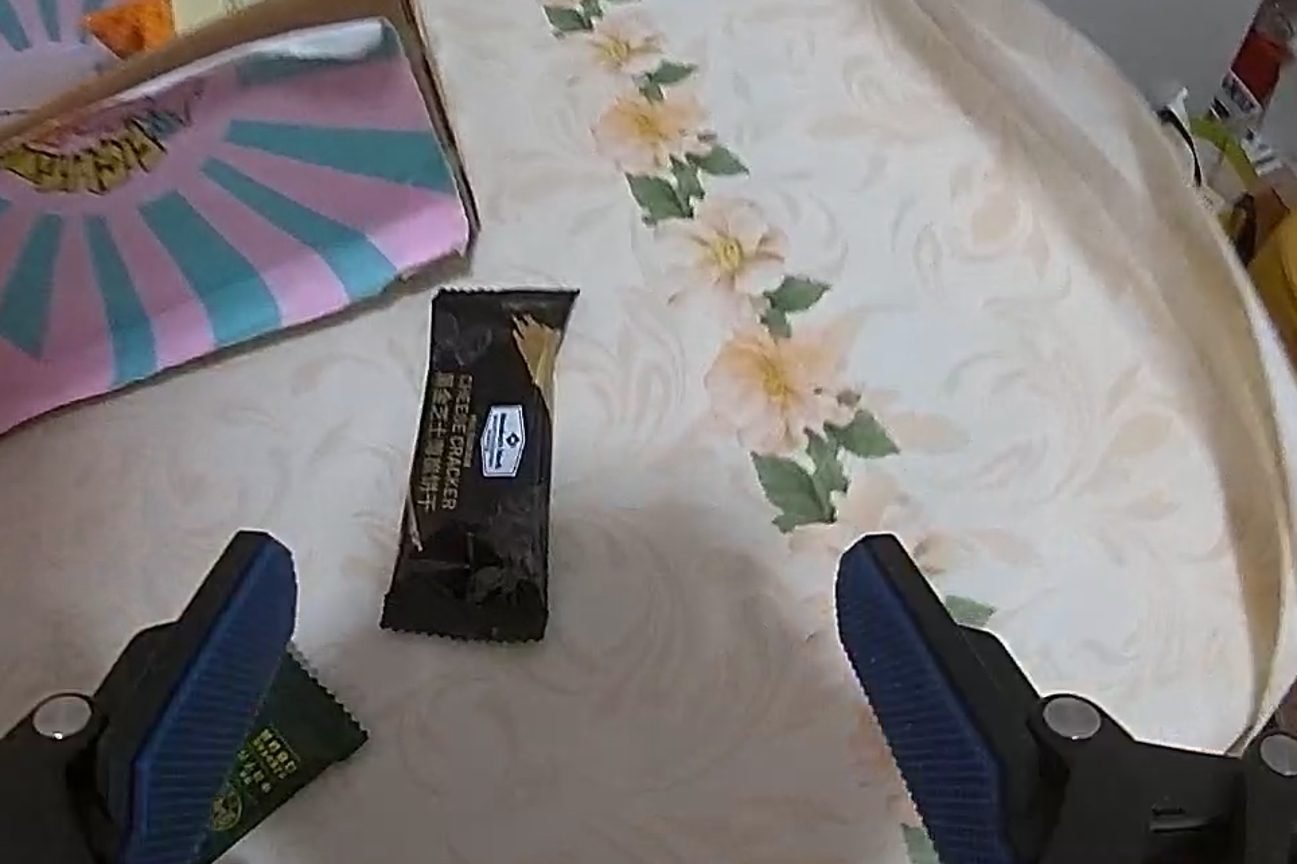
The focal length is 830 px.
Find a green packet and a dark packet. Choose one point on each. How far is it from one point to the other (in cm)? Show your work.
Green packet: pixel (300, 732), depth ≈ 17.4 cm
Dark packet: pixel (472, 563), depth ≈ 19.1 cm
Difference in the image plane ≈ 5.7 cm
Depth difference = 19.1 − 17.4 = 1.7 cm
Total distance = √(difference in the image plane² + depth difference²) = √(5.7² + 1.7²) = 5.9 cm
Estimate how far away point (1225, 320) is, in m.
0.16
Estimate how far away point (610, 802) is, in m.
0.16
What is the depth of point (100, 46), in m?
0.30
